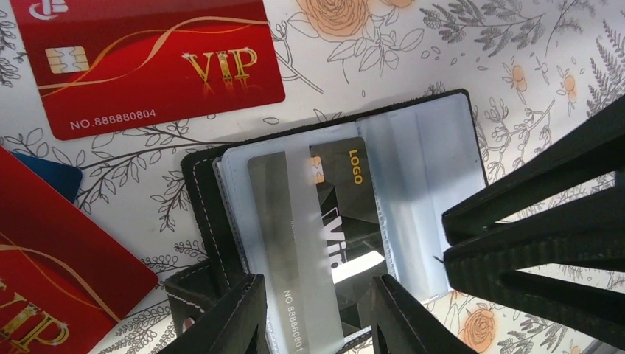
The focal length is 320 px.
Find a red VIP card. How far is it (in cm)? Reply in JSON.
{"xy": [147, 63], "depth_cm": 11.8}
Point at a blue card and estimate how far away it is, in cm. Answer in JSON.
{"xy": [44, 177], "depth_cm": 10.5}
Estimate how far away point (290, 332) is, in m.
0.130
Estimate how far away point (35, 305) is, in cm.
10.3
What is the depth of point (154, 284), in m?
0.117
